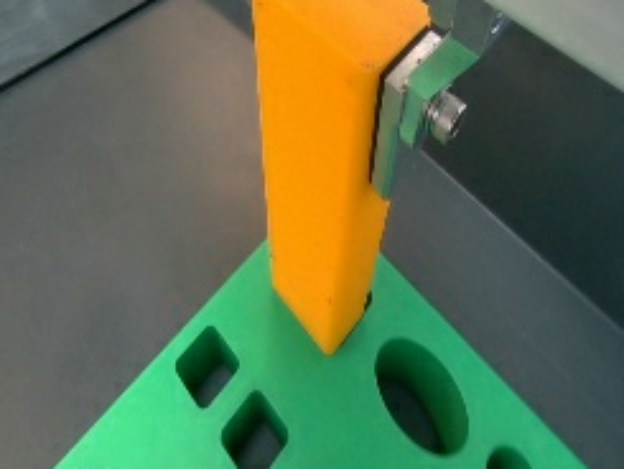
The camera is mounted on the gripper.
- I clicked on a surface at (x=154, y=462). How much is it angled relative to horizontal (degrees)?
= 0
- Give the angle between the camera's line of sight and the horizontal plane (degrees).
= 59
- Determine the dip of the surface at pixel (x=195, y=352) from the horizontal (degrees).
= 86
